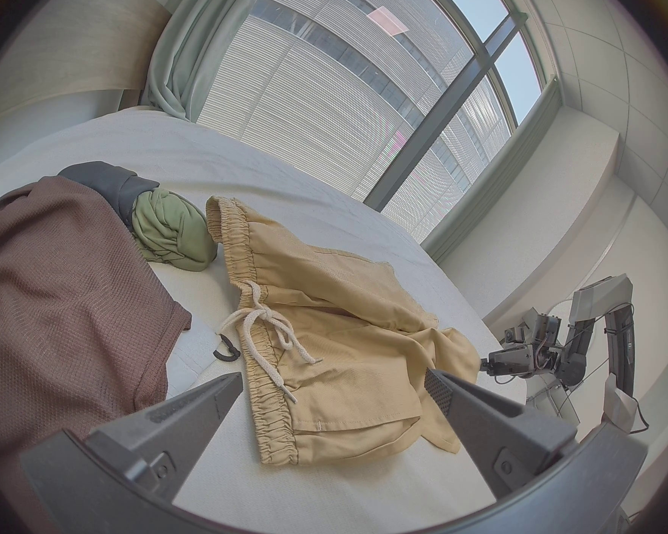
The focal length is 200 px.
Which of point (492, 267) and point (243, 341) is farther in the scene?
point (492, 267)

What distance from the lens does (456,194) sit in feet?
5.33

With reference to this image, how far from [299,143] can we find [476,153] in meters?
1.53

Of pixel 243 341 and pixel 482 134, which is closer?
pixel 243 341

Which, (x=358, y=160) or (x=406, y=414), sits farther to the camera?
(x=358, y=160)

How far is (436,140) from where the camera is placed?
1.23 metres

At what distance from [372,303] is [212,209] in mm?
236

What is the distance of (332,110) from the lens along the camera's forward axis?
3.257 feet

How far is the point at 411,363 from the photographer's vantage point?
24.6 centimetres

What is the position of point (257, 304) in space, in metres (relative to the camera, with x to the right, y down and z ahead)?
(-0.074, 0.036, 0.180)

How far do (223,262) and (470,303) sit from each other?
210.4 centimetres

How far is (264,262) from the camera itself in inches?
7.73

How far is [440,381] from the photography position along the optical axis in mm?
76

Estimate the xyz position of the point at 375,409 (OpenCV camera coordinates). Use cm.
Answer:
(4.2, 13.7, 15.9)

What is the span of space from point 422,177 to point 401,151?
0.913 ft

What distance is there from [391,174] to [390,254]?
37.36 inches

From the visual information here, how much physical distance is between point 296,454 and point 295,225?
40.3cm

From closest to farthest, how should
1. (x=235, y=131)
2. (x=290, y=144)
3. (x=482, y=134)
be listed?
(x=235, y=131) → (x=290, y=144) → (x=482, y=134)

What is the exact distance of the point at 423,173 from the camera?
1.40 m

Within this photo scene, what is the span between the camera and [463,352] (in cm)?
28.8

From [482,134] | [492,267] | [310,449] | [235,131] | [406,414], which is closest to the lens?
[310,449]

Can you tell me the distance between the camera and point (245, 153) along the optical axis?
69.5 centimetres

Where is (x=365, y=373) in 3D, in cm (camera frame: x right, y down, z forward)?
(3.4, 11.3, 19.0)
